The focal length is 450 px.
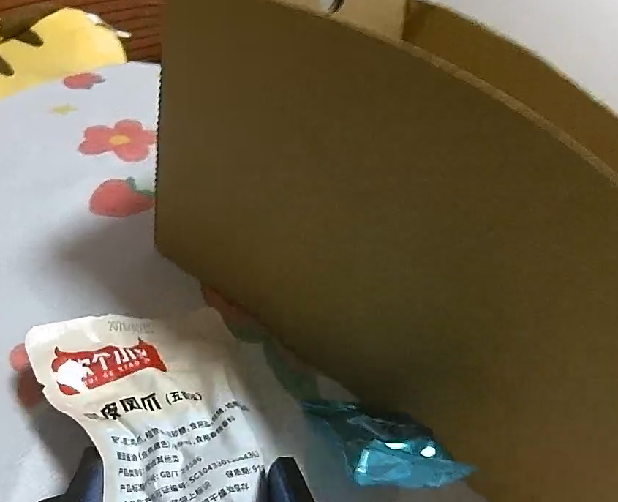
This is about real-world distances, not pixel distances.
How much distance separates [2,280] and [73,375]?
0.08 m

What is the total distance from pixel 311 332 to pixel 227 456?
65mm

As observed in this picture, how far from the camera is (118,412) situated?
0.344 feet

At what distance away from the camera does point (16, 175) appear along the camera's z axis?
0.689 feet

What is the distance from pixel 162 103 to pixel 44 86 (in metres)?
0.24

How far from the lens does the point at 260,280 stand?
0.535 feet

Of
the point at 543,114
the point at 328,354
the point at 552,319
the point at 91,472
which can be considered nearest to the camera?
the point at 91,472

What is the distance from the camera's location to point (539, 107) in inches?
10.80

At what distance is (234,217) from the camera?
15.5 centimetres

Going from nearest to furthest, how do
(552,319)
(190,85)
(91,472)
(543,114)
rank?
(91,472) → (552,319) → (190,85) → (543,114)

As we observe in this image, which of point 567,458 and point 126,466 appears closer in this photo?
point 126,466

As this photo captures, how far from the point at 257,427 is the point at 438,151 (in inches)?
3.64

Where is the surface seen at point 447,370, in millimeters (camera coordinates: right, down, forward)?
(44, 34, 133)

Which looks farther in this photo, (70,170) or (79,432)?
(70,170)

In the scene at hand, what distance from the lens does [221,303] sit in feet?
0.58

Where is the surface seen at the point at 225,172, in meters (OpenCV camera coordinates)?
(-0.026, -0.026, 0.146)

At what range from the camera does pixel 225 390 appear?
12.4 cm

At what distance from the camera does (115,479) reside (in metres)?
0.09

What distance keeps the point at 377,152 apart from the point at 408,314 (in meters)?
0.05

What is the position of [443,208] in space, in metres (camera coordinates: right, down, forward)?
(0.034, -0.012, 0.110)

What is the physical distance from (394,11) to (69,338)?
27.7 centimetres

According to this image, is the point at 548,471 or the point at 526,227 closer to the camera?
the point at 526,227

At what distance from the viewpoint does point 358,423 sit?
139mm
